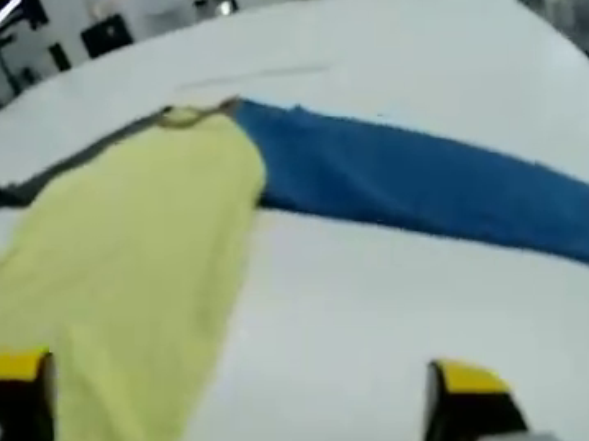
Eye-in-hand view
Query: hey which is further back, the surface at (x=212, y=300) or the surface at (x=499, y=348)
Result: The surface at (x=212, y=300).
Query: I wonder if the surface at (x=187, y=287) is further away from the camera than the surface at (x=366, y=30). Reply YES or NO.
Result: NO.
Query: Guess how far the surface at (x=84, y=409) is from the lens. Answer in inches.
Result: 6.7 inches.
